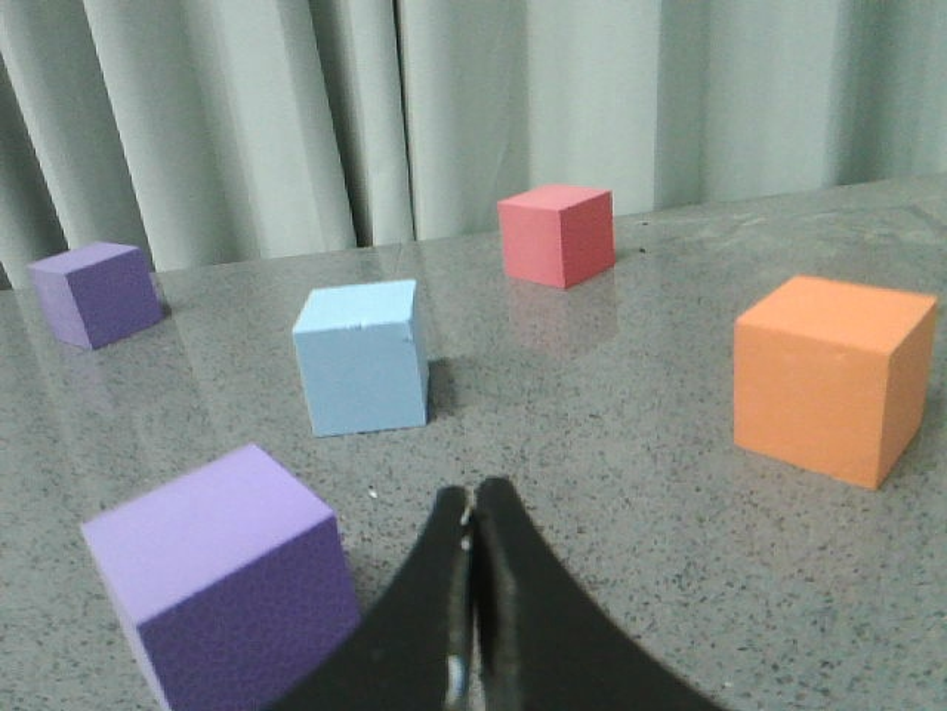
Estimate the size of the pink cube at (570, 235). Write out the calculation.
Actual size ≈ 8.4 cm
Opposite edges: (503, 241), (614, 232)
Size in the image = √((614 − 503)² + (241 − 232)²) = 111 px
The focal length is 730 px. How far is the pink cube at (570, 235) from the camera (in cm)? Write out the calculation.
Distance = focal length × actual size ÷ size in the image = 730 × 8.4 ÷ 111 = 55.2 cm
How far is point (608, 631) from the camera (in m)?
0.074
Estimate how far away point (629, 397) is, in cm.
38.4
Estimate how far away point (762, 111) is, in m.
0.687
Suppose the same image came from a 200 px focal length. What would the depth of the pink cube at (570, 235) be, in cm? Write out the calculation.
Distance = focal length × actual size ÷ size in the image = 200 × 8.4 ÷ 111 = 15.1 cm
